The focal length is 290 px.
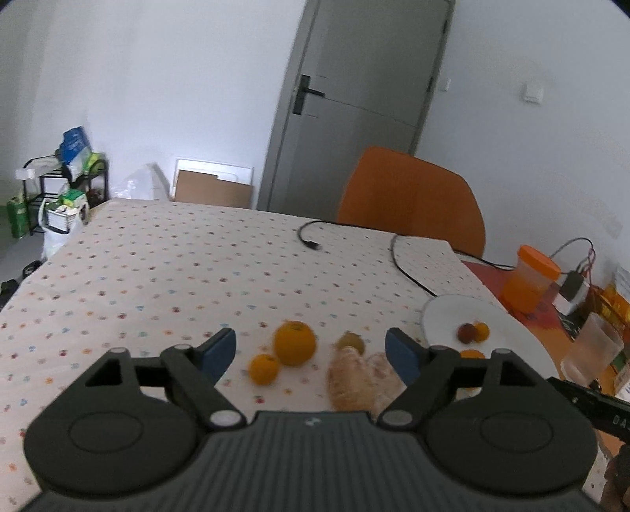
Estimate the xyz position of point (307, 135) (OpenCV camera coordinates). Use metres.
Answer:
(-0.034, -0.733, 1.569)

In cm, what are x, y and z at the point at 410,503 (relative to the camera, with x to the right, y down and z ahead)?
(1.6, 4.0, 3.5)

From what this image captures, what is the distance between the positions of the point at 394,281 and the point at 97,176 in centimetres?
175.3

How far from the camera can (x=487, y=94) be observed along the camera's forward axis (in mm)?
1056

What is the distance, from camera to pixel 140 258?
0.323 m

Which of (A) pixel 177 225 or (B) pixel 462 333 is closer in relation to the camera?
(B) pixel 462 333

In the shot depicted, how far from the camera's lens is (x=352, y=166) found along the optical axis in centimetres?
170.4

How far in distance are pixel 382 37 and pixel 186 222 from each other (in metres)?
1.640

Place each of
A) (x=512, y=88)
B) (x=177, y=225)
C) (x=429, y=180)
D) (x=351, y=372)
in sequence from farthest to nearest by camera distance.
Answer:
(x=512, y=88), (x=429, y=180), (x=177, y=225), (x=351, y=372)

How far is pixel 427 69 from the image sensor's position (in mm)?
1428

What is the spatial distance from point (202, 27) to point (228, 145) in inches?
29.51

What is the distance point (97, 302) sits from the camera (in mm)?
239

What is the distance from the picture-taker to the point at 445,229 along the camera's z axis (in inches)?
31.56

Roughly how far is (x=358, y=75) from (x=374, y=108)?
0.739 feet

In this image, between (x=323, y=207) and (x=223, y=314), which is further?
(x=323, y=207)

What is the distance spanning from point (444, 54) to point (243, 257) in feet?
6.106

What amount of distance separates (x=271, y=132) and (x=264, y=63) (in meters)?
0.416

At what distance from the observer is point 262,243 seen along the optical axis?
1.416 feet

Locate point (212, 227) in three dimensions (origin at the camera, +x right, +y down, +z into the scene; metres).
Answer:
(-0.157, -0.056, 0.438)

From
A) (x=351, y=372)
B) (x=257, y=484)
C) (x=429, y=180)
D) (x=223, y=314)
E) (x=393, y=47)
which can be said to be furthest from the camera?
(x=393, y=47)

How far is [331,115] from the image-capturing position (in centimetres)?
152.6

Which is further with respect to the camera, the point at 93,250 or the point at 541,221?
the point at 541,221

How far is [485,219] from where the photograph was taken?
3.666 ft
